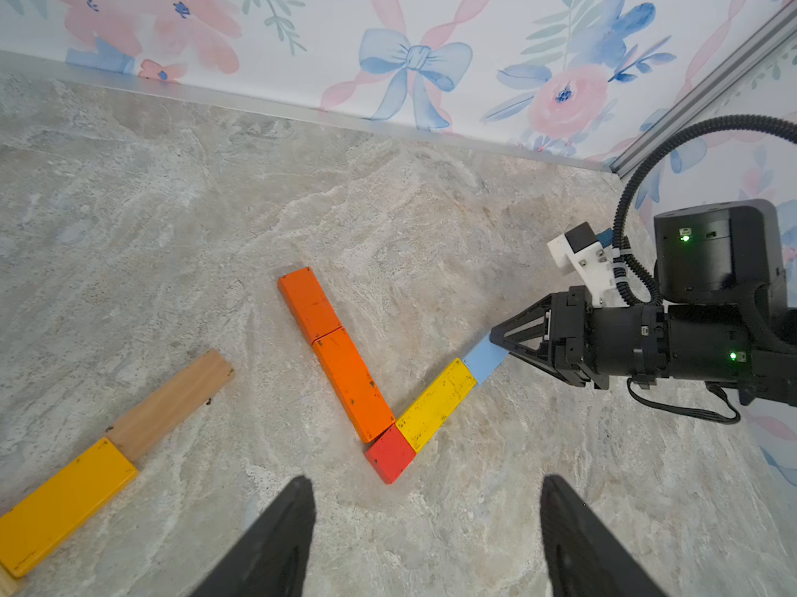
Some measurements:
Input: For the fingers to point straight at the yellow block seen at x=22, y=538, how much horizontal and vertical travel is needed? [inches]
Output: left: 8.5 inches and down: 4.4 inches
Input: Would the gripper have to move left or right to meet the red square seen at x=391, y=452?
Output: left
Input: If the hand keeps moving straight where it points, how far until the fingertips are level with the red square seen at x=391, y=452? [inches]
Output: 5.6 inches
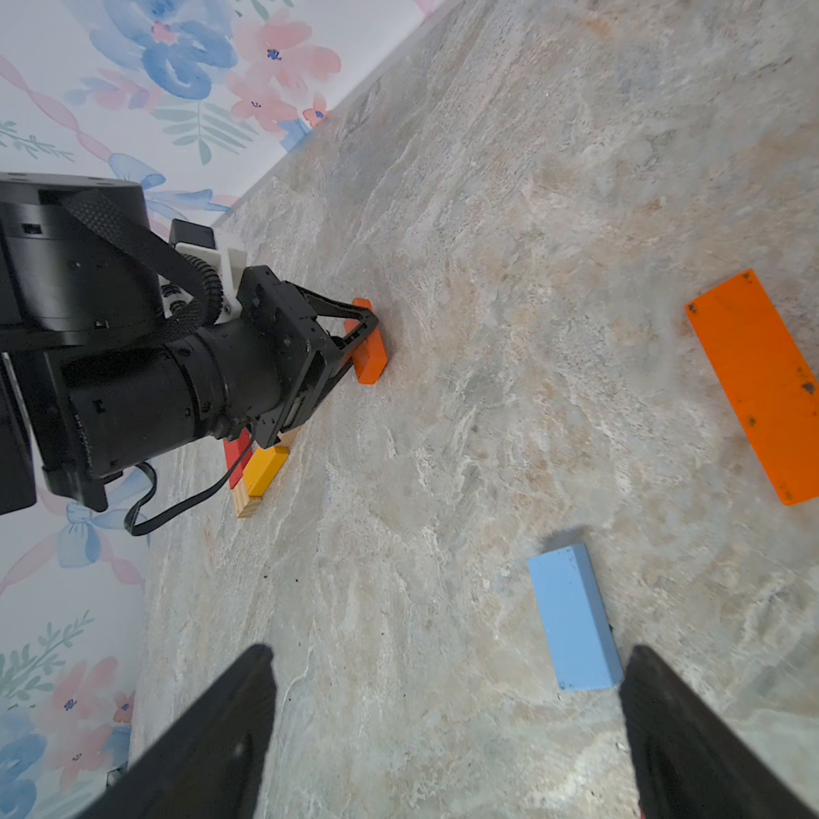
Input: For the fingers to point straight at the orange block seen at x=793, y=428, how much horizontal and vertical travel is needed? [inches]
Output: right: 5.2 inches and up: 0.0 inches
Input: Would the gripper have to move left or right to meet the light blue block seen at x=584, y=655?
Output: right
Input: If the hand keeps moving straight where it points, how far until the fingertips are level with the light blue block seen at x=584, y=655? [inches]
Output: 3.4 inches
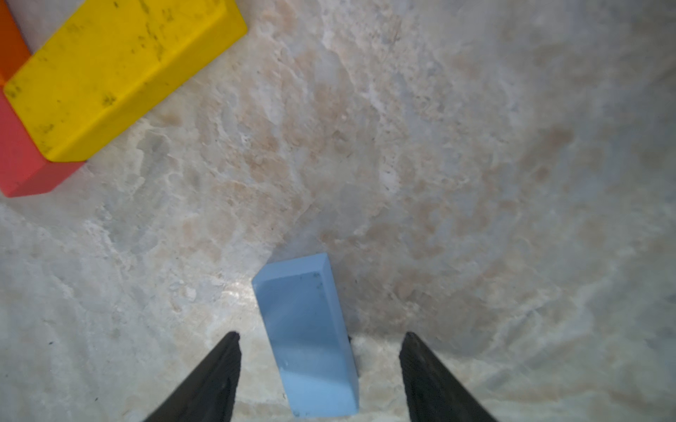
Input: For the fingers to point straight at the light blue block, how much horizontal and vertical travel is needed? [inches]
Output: left: 0.4 inches and up: 1.0 inches
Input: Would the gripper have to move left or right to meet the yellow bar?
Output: left
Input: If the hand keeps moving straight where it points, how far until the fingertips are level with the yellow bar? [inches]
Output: 1.3 inches
